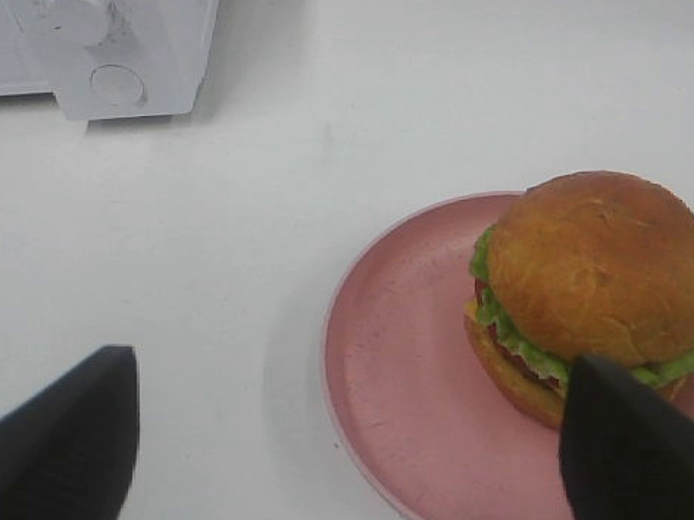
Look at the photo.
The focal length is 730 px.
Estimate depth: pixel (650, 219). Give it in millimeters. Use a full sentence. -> In camera coordinates, pixel (650, 219) has a depth of 303 mm.
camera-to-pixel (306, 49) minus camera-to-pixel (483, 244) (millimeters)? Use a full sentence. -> How much farther pixel (306, 49) is than pixel (483, 244) from the camera: 231 mm.
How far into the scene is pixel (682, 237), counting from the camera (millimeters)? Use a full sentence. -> The z-distance from the camera to pixel (682, 237) is 301 mm.
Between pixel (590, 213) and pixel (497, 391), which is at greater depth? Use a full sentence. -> Comparing pixel (590, 213) with pixel (497, 391), the object at greater depth is pixel (497, 391).
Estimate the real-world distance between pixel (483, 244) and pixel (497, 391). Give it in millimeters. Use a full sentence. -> The distance separating pixel (483, 244) and pixel (497, 391) is roughly 75 mm.
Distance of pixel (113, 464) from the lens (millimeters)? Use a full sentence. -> The range from the camera to pixel (113, 464) is 110 mm.
